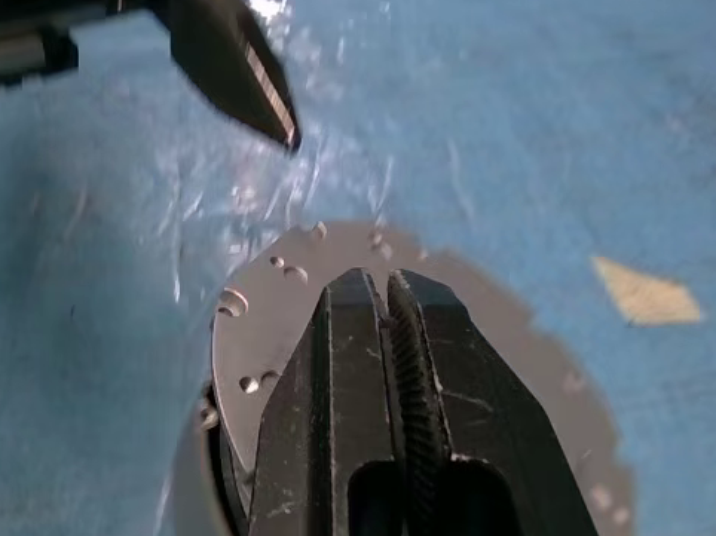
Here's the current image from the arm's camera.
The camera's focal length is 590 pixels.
(1) Depth check: which is nearer the camera, point [590, 23] or the lid located at [268, 330]?
A: point [590, 23] B: the lid located at [268, 330]
Solution: B
(2) What is the depth value of point [277, 63]?
A: 23.7 cm B: 13.0 cm C: 3.9 cm D: 7.1 cm
Solution: B
(3) Say which is nearer to the lens: point [327, 443] or point [373, 116].
A: point [327, 443] B: point [373, 116]
Solution: A
(4) camera to point [458, 181] distance pls
A: 22.8 cm B: 9.4 cm C: 14.6 cm
Solution: A
(5) Can you tell me whether point [682, 380] or point [265, 385] is closer to the camera?
A: point [682, 380] B: point [265, 385]
Solution: B
